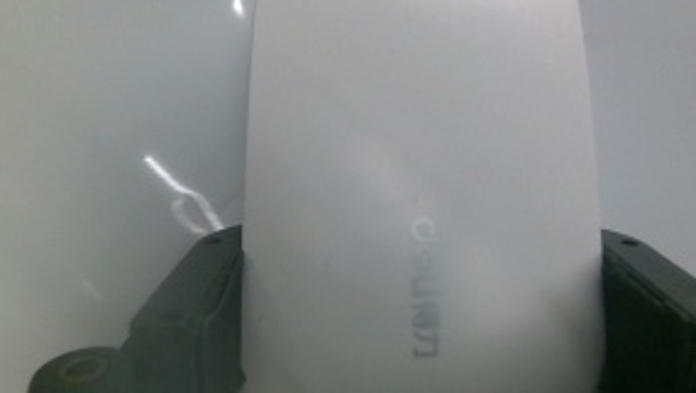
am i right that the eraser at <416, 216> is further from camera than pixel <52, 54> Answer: no
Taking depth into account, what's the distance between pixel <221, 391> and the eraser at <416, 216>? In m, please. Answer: approx. 0.040 metres
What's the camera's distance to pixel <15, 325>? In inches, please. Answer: approx. 5.0 inches
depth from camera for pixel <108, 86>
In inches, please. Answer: approx. 5.3 inches
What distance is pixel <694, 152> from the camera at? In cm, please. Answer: approx. 15.3 centimetres
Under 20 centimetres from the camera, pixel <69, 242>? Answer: yes
